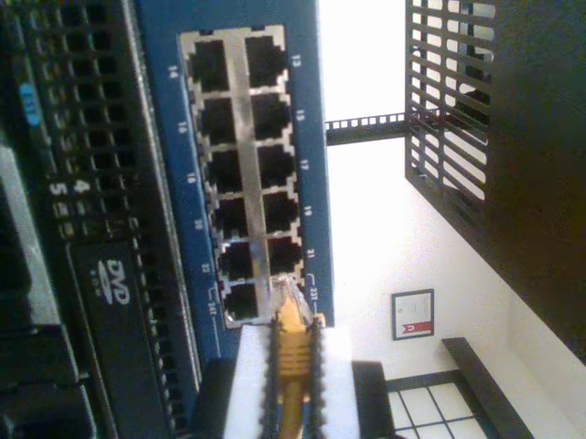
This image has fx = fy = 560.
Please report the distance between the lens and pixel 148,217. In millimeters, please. Roughly 143 millimeters.
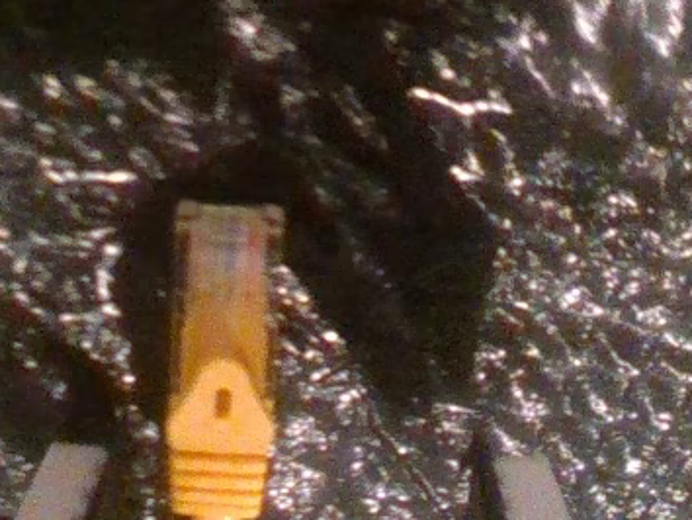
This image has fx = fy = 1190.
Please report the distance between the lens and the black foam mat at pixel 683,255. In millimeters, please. Roughly 149 millimeters.
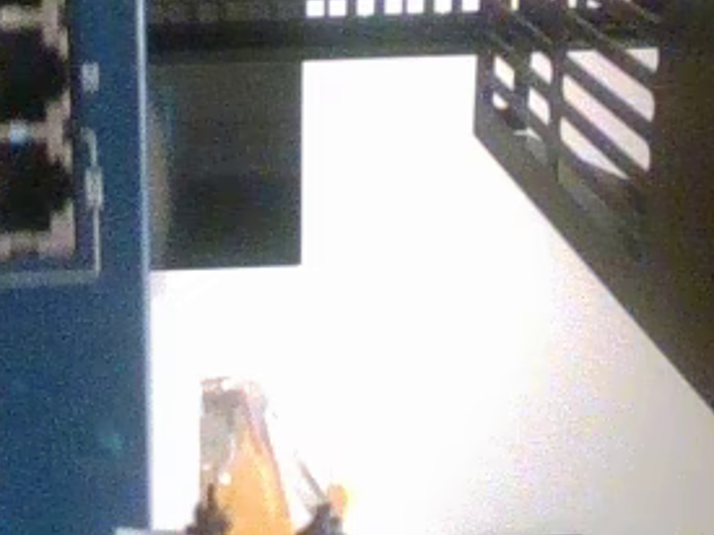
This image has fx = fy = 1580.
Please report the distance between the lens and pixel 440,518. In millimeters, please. Roughly 3224 millimeters.
